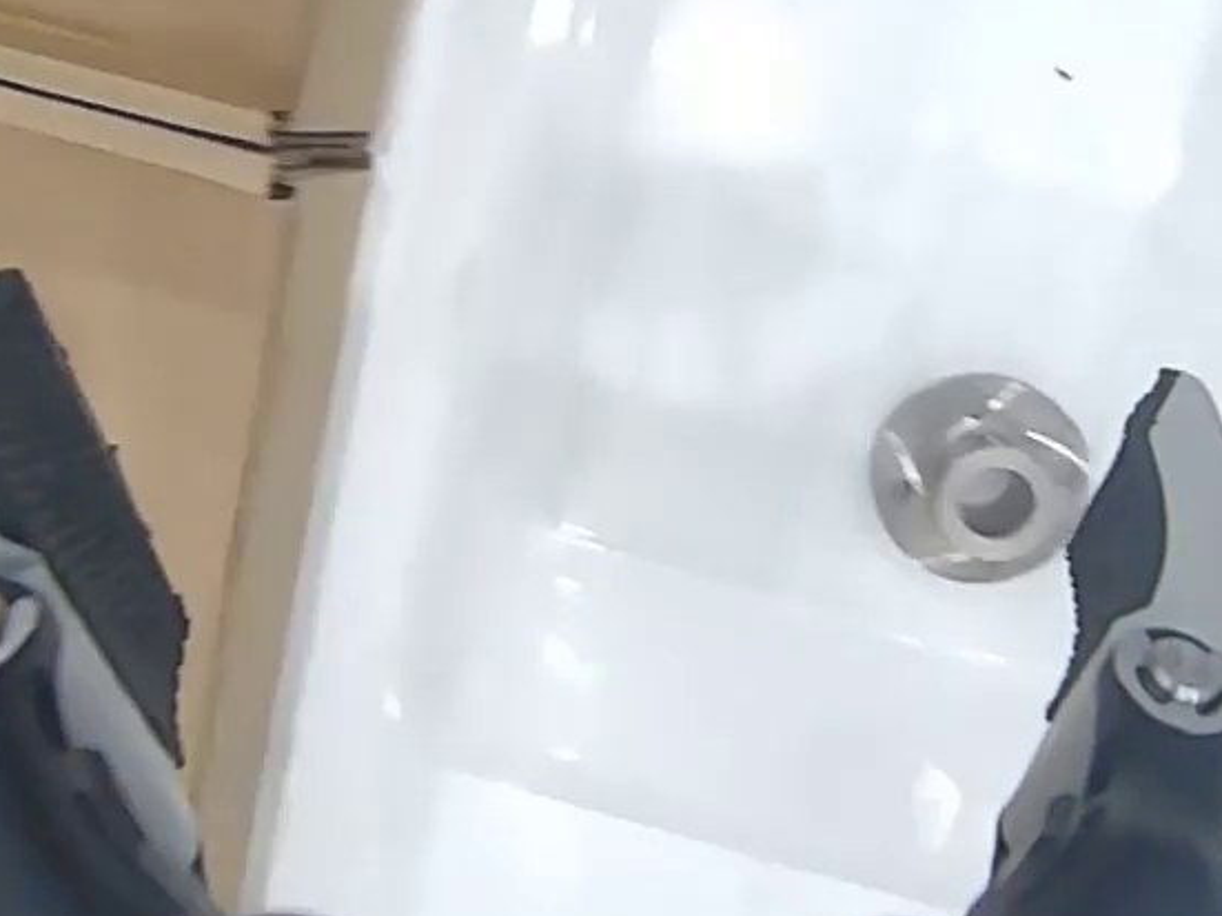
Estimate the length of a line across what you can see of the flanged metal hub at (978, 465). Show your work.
Physical span ≈ 5.4 cm
Opposite edges: (967, 376), (993, 583)
Span in the image = √((993 - 967)² + (583 - 376)²) = 209 px
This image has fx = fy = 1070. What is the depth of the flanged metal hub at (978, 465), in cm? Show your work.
Depth = focal length · physical span / span in the image = 1070 · 5.4 / 209 = 27.6 cm
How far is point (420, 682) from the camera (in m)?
0.314
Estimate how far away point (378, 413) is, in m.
0.302
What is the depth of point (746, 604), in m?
0.299
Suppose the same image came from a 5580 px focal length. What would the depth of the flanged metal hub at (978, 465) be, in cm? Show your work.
Depth = focal length · physical span / span in the image = 5580 · 5.4 / 209 = 144.2 cm
